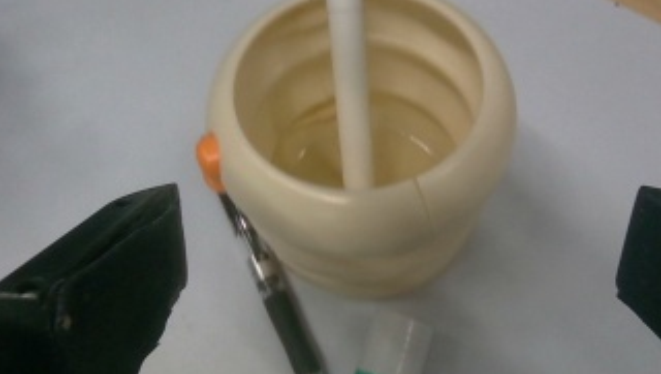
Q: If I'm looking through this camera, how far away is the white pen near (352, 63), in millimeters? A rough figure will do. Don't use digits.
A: One hundred fifty-four millimetres
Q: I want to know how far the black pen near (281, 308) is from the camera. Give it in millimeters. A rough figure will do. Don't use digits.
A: Two hundred one millimetres
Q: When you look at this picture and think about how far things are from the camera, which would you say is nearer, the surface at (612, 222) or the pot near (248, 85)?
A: The pot near (248, 85)
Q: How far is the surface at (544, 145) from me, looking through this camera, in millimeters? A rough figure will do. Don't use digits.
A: Two hundred twenty-nine millimetres
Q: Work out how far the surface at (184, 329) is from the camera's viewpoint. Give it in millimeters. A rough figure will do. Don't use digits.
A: Two hundred eleven millimetres
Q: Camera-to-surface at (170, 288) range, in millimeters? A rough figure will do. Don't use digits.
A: Seventy-nine millimetres
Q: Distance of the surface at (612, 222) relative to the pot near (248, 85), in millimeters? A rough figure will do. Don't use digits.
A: One hundred eighty millimetres
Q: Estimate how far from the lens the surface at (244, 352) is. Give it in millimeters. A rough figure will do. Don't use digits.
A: Two hundred four millimetres
